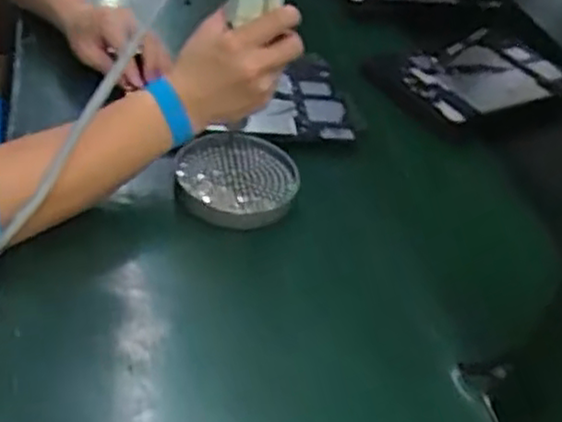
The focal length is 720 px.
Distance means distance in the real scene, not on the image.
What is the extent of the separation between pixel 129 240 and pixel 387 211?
9.49 inches

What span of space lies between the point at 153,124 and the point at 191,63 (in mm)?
98

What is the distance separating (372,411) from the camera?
512 mm

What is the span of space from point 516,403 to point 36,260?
1.269 ft

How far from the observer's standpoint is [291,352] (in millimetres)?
536

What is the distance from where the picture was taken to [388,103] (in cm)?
84.1

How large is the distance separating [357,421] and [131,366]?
0.535 feet

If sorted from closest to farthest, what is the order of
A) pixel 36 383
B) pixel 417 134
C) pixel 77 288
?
pixel 36 383
pixel 77 288
pixel 417 134

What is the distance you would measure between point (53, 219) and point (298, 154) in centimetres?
25.6

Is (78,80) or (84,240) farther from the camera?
(78,80)

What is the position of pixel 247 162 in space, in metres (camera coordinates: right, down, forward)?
(-0.032, -0.048, 0.696)

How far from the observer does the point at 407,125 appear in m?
0.81

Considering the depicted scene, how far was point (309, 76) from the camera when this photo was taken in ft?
2.77

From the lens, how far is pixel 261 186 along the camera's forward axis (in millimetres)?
681

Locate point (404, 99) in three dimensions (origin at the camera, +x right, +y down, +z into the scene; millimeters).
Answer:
(145, -132, 851)

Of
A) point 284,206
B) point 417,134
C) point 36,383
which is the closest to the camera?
point 36,383

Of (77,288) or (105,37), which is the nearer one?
(77,288)

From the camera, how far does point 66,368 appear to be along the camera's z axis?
1.652 feet

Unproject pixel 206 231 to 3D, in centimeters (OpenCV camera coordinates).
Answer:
(-6.6, 1.8, 63.1)

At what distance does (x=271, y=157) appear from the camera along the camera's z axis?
0.70 m

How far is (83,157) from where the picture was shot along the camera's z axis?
52.8cm

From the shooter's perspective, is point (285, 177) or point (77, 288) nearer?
point (77, 288)

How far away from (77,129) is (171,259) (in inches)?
5.38
